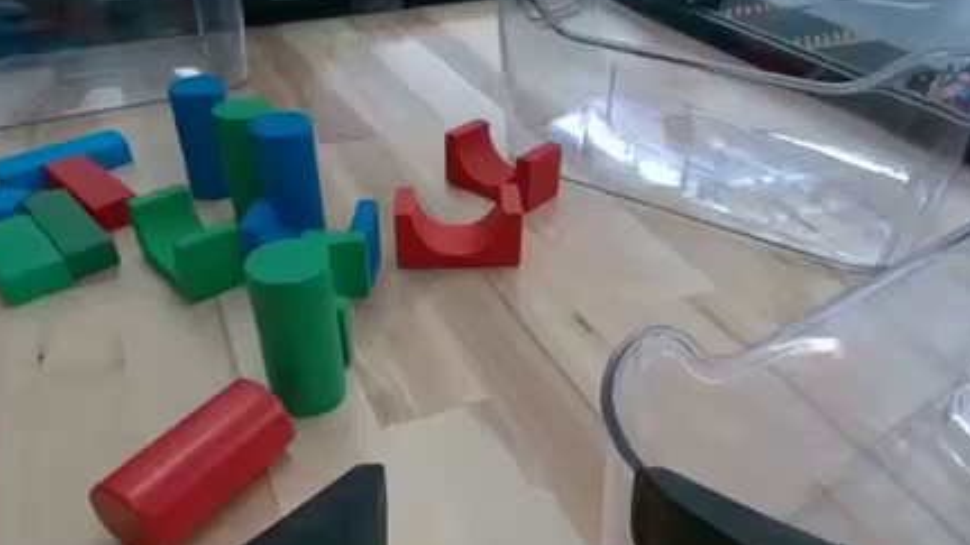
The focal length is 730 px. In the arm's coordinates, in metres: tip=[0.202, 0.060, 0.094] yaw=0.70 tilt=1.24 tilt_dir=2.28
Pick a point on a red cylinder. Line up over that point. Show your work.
Red cylinder: at (194, 467)
Where the gripper would land: below the image
Error right in the image ≈ -0.097 m
Error up in the image ≈ 0.083 m
Image right, in the arm's axes = (cos(yaw), sin(yaw)) = (cos(0.70), sin(0.70)) = (0.765, 0.644)
Image up, in the arm's axes = (-sin(yaw), cos(yaw)) = (-0.644, 0.765)
Move = error right · image right + error up · image up = -0.097 · (0.765, 0.644) + 0.083 · (-0.644, 0.765) = (-0.128, 0.001) m
Goal = tip + move = (0.202, 0.060) + (-0.128, 0.001) = (0.074, 0.061) m
Distance to move = √((-0.128)² + 0.001²) = 0.128 m
Already lined up (within 0.02 m)? 0.128 ≥ 0.02, so no
